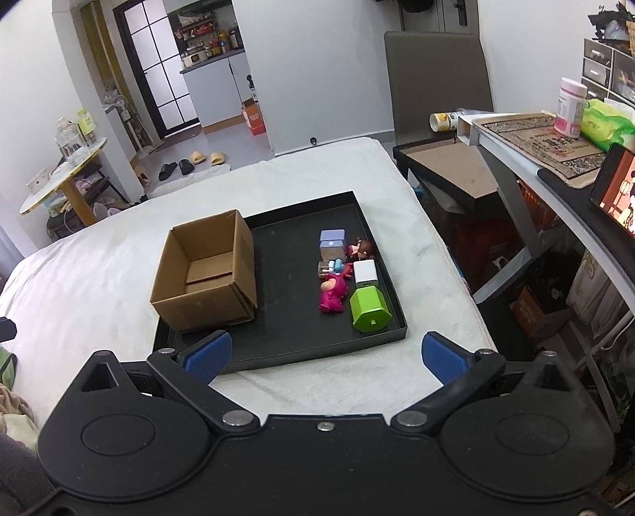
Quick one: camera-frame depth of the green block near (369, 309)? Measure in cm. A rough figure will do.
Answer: 41 centimeters
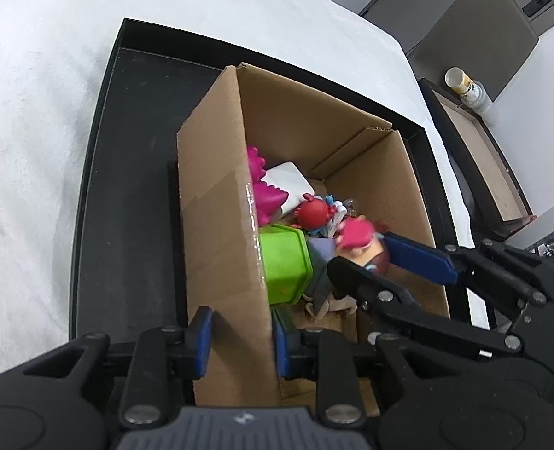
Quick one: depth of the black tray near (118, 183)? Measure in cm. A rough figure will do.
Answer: 22 centimeters
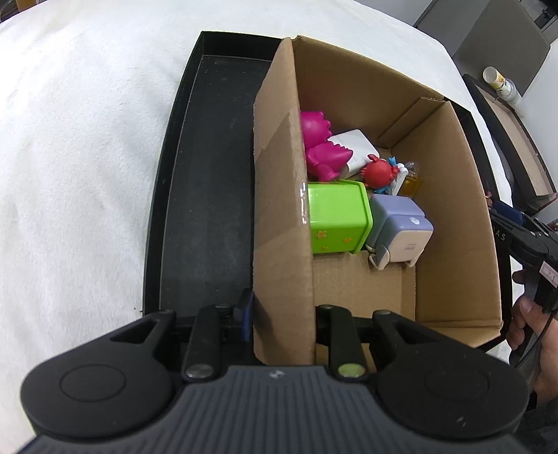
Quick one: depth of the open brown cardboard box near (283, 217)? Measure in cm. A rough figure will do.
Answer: 12 centimeters
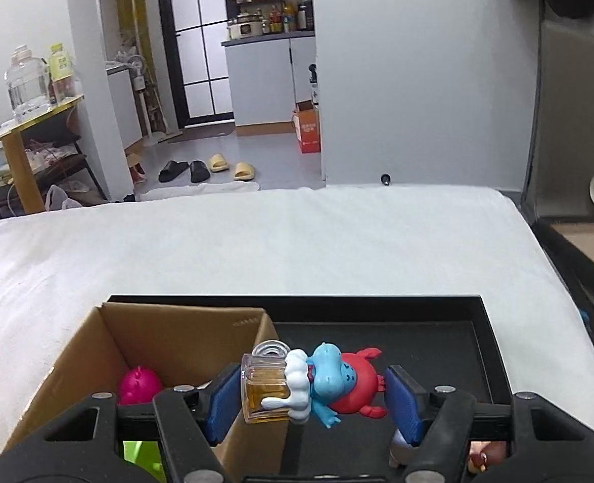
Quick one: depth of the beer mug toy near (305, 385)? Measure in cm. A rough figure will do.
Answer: 12 centimeters
